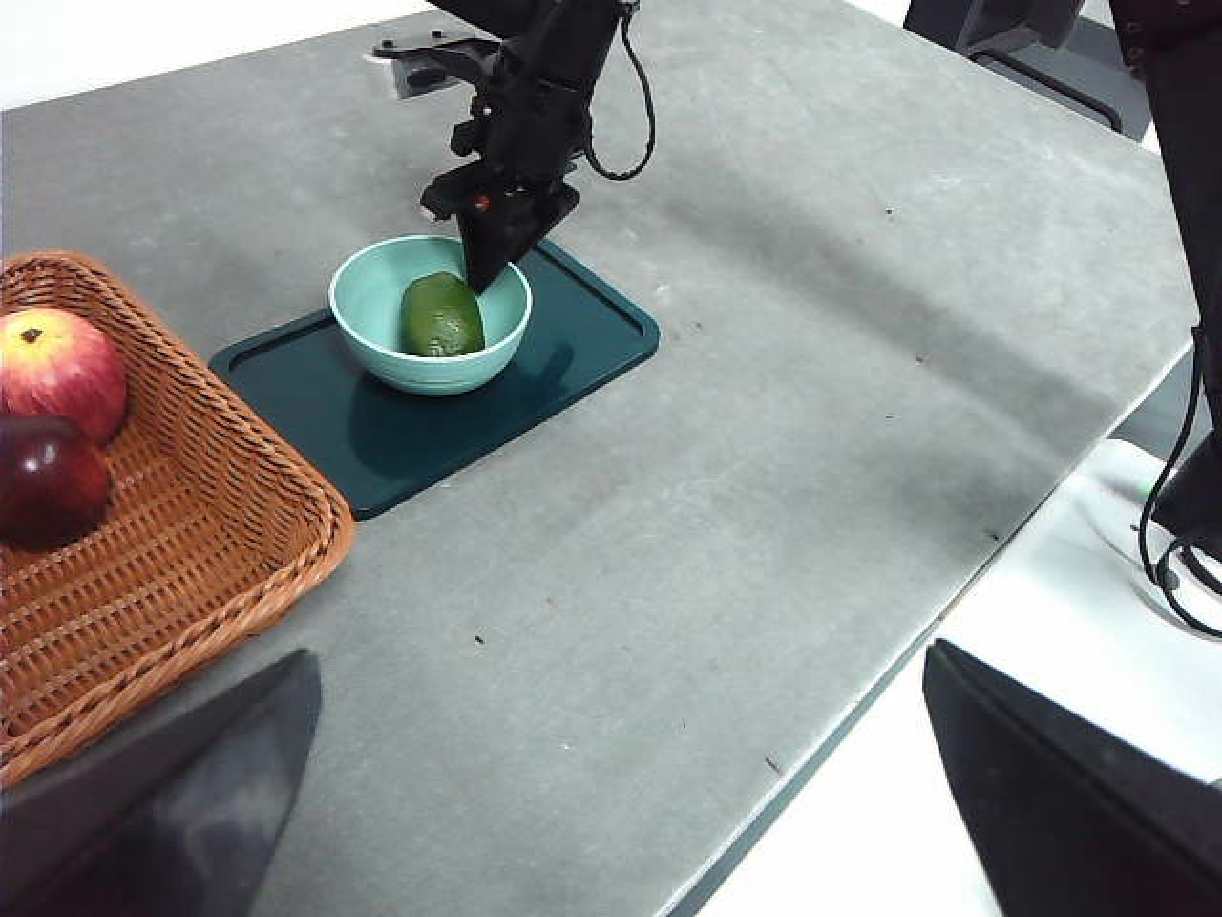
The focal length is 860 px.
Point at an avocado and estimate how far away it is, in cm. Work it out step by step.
Position in the image: (443, 316)
Edges: (402, 316), (480, 312)
Apparent size = √((480 − 402)² + (316 − 312)²) = 78 px
Real size ≈ 4.8 cm
Distance from the camera = focal length × real size ÷ apparent size = 860 × 4.8 ÷ 78 = 52.9 cm
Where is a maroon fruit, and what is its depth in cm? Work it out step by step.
Position in the image: (50, 478)
Edges: (55, 417), (55, 549)
Apparent size = 549 − 417 = 132 px
Real size ≈ 6.7 cm
Distance from the camera = focal length × real size ÷ apparent size = 860 × 6.7 ÷ 132 = 43.7 cm
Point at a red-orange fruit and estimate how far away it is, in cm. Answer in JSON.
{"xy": [58, 375], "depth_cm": 43.9}
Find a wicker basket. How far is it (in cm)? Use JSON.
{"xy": [172, 574], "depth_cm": 44.0}
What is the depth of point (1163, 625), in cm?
51.4
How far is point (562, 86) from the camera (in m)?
0.468
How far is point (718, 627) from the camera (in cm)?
47.1
